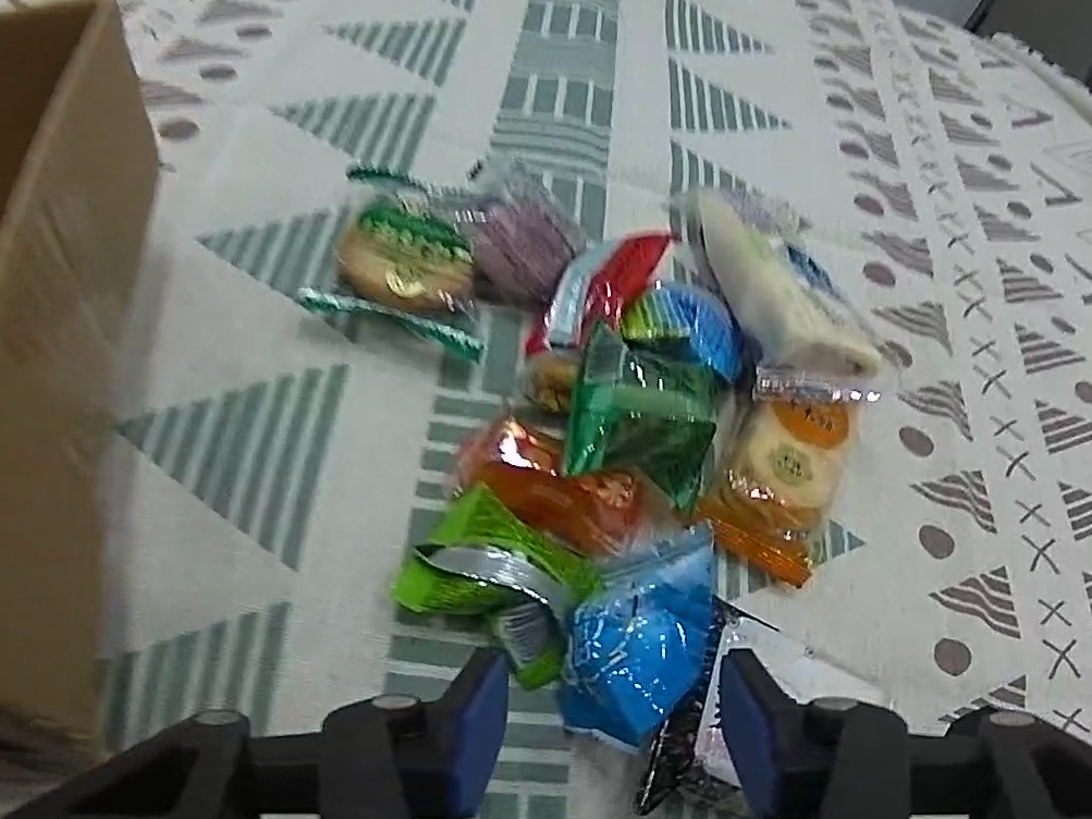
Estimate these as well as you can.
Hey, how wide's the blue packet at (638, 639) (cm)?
3.4 cm

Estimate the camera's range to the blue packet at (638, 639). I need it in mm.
The blue packet at (638, 639) sits about 192 mm away.

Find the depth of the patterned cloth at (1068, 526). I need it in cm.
About 30.5 cm.

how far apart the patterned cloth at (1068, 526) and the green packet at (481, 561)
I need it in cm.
I'd say 24.9 cm.

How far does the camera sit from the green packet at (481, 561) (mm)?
Approximately 198 mm.

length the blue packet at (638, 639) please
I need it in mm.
50 mm end to end.

